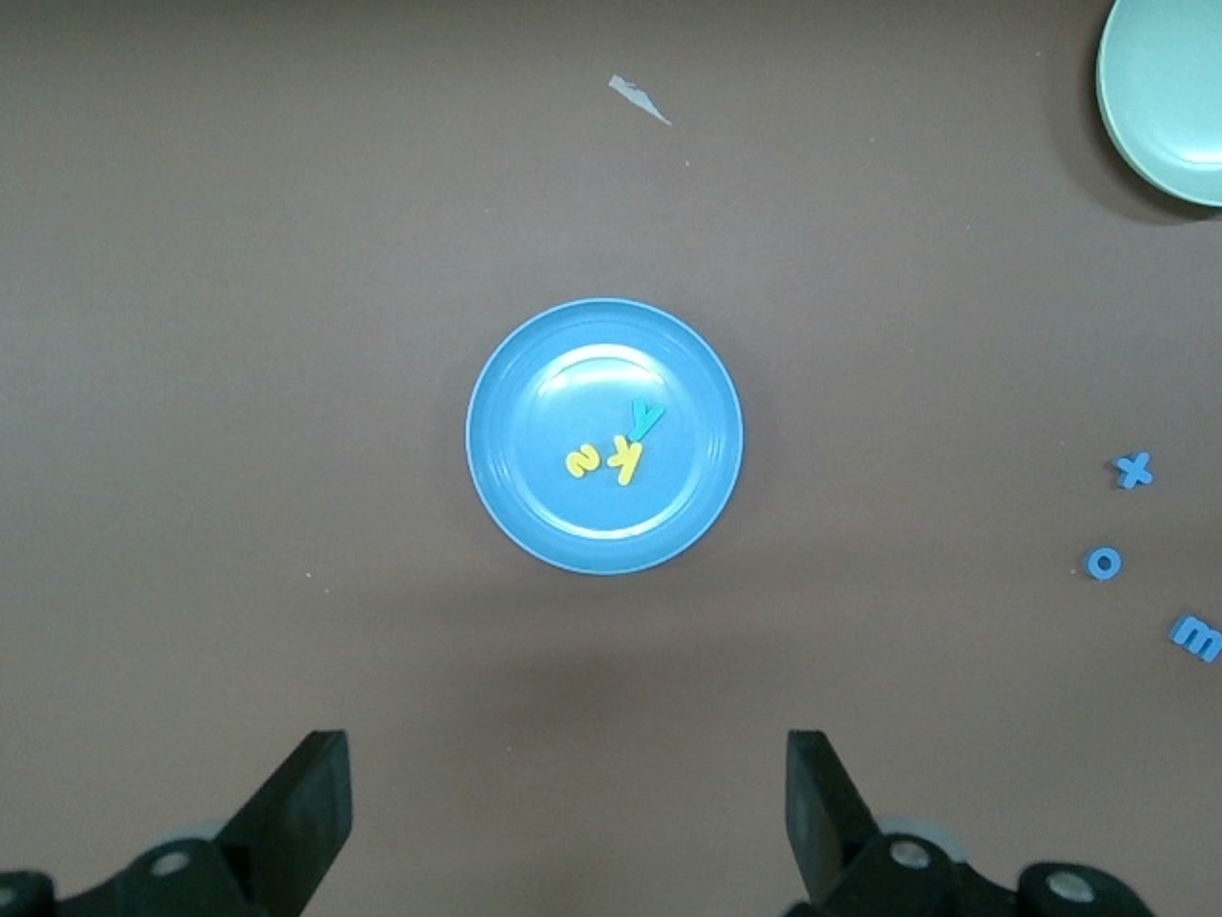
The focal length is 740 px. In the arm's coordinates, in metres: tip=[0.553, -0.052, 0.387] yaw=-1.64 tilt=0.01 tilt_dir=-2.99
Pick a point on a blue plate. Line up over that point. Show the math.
Blue plate: pixel (604, 419)
Where the gripper would land: (602, 497)
Error right in the picture ≈ 0.002 m
Error up in the picture ≈ 0.057 m
Picture right, in the arm's axes = (cos(yaw), sin(yaw)) = (cos(-1.64), sin(-1.64)) = (-0.069, -0.998)
Picture up, in the arm's axes = (-sin(yaw), cos(yaw)) = (0.998, -0.069)
Move = error right × picture right + error up × picture up = 0.002 × (-0.069, -0.998) + 0.057 × (0.998, -0.069) = (0.057, -0.006) m
Target = tip + move = (0.553, -0.052) + (0.057, -0.006) = (0.610, -0.058) m
Distance to move = √(0.057² + (-0.006)²) = 0.057 m
Lined up before moving (within 0.02 m)? 0.057 ≥ 0.02, so no
